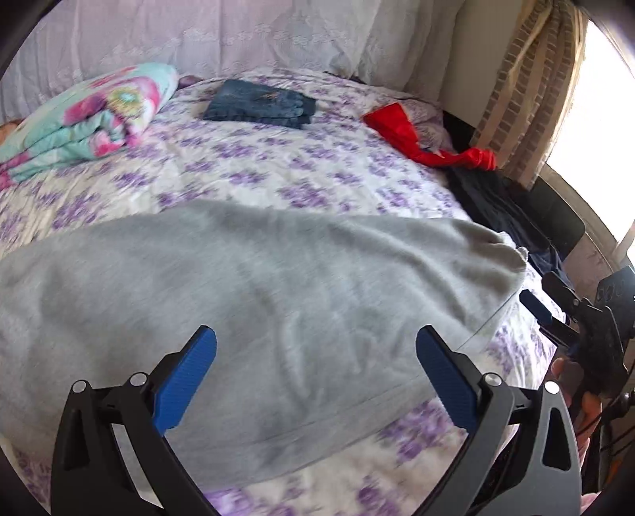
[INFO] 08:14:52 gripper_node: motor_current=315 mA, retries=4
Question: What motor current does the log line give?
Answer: 315 mA

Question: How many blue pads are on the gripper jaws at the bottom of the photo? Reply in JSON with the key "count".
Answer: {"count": 2}

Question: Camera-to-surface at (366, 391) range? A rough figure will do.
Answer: 15 centimeters, roughly.

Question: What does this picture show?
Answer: A two-jawed gripper with blue pads is held over a large grey piece of fabric spread on a floral bed, with other folded cloths and garments around it and a curtained window to the right.

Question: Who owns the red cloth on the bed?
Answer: The photo can't tell me that.

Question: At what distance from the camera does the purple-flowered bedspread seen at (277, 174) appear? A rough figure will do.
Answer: Roughly 34 centimeters.

